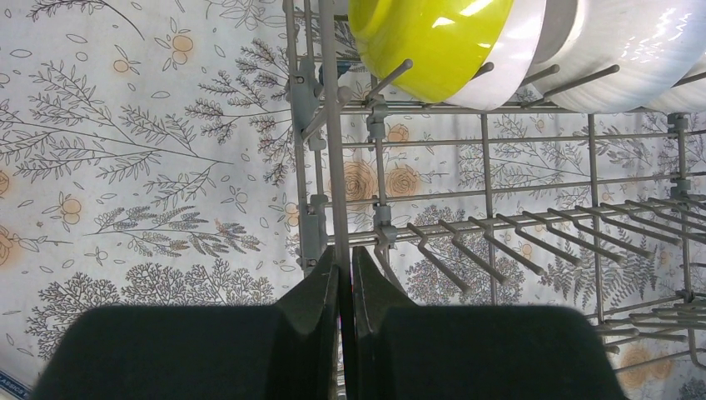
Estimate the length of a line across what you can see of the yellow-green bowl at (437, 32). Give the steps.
Physical size ≈ 7.0 cm
Edge pixels: (359, 51), (489, 51)
Apparent size = 489 - 359 = 130 px
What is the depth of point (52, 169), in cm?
22.7
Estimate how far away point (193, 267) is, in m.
0.253
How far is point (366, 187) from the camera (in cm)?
28.7
